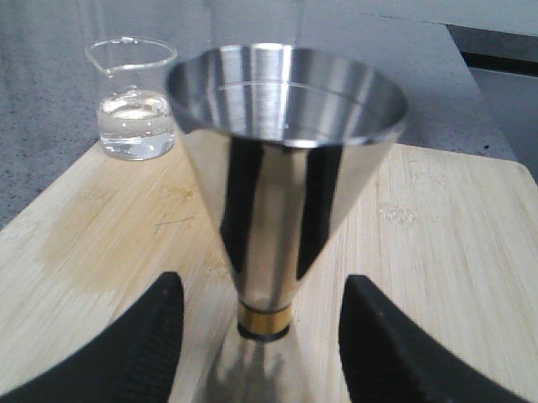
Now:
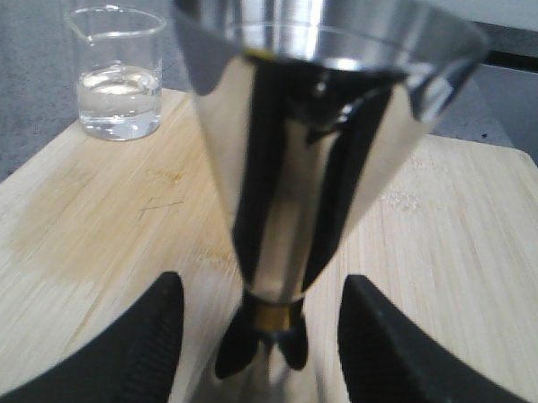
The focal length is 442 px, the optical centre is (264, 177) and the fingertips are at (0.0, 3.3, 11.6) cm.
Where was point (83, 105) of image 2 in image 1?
[103, 128]
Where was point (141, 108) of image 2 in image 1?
[156, 130]
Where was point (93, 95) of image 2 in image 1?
[112, 119]
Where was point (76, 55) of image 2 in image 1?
[97, 82]
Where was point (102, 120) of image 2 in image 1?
[120, 142]
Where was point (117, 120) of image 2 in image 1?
[134, 141]
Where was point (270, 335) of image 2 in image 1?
[263, 337]
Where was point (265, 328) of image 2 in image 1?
[259, 332]
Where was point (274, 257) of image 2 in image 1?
[260, 274]
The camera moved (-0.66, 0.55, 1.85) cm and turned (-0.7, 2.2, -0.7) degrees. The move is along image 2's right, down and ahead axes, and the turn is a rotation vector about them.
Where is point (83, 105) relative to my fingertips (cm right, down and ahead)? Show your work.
Same point in image 1: (103, 128)
Lens distortion: small, but there's too little parallax to triangulate reliably
Estimated depth ≈ 23.7 cm
Right of the camera = (x − centre x) × depth ÷ focal length = (83 − 264) × 23.7 ÷ 442 = -9.7 cm
Down from the camera = (y − centre y) × depth ÷ focal length = (105 − 177) × 23.7 ÷ 442 = -3.9 cm
Offset = (right, down, depth) − fingertips = (-9.7, -3.9, 23.7) − (0.0, 3.3, 11.6) = (-9.7, -7.2, 12.1) cm
Would closing now pinch that exact spot? no
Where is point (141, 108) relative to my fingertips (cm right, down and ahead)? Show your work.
Same point in image 1: (156, 130)
Lens distortion: small
With the camera's turn undone = (156, 130) rotated by (0.7, -2.2, 0.7) degrees = (138, 123)
Shift in y = 123 − 108 = 15 px
Pixels from centre = 123 − 177 = -54 px
Depth = (focal length × move down − pixels from centre × move ahead) ÷ shift = (442 × 0.55 − (-54) × 1.85) ÷ 15 = (243.1 − (-99.9)) ÷ 15 = 343 ÷ 15 = 22.9 cm
Right of the camera = (x − centre x) × depth ÷ focal length = (141 − 264) × 22.9 ÷ 442 = -6.4 cm
Down from the camera = (y − centre y) × depth ÷ focal length = (108 − 177) × 22.9 ÷ 442 = -3.6 cm
Offset = (right, down, depth) − fingertips = (-6.4, -3.6, 22.9) − (0.0, 3.3, 11.6) = (-6.4, -6.9, 11.3) cm
Would closing now pinch that exact spot? no
